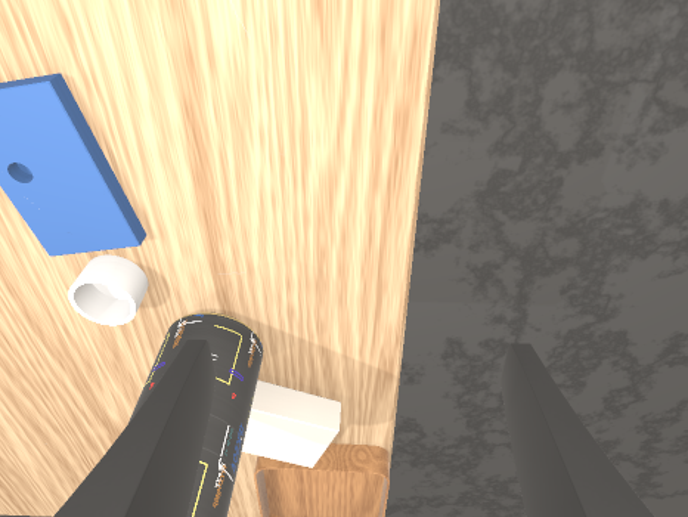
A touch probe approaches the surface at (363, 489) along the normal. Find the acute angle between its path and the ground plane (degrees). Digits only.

90

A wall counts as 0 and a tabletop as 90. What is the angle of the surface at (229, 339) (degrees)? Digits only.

0

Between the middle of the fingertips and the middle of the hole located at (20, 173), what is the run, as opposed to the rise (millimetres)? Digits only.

142

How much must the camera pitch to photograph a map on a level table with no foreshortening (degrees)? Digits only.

40

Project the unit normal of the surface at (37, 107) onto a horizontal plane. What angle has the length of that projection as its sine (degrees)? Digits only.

0

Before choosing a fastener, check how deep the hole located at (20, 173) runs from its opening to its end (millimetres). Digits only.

7

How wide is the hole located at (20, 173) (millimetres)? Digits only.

10

